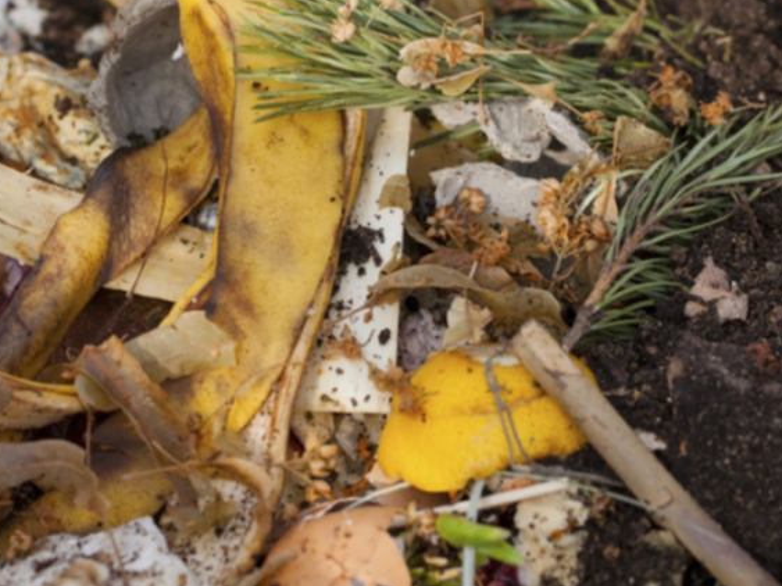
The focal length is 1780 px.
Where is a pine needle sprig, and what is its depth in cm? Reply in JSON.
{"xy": [386, 39], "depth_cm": 56.4}
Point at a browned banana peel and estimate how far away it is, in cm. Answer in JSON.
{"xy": [253, 183], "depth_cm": 55.6}
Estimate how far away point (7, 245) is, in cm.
58.2
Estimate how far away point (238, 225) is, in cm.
55.2
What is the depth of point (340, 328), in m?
0.556
